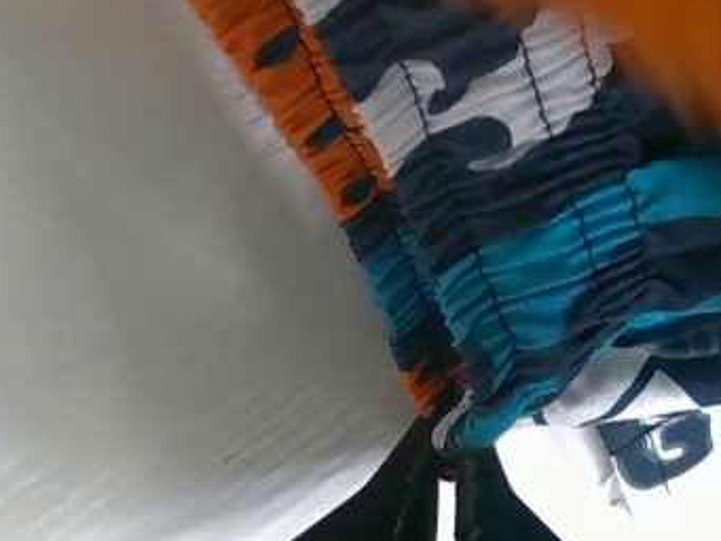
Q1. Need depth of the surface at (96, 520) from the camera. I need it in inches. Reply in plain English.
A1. Close to 4.9 inches.

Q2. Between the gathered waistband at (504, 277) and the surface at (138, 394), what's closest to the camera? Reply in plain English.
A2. The gathered waistband at (504, 277) is closest.

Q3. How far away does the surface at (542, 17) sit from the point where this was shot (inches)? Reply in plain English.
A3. That's 3.4 inches.

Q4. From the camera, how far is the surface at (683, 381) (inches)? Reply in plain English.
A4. 4.6 inches from the camera.

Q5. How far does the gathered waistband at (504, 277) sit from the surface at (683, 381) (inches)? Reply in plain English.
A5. They're about 1.7 inches apart.

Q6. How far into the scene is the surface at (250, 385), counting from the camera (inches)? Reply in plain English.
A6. Estimated at 4.8 inches.

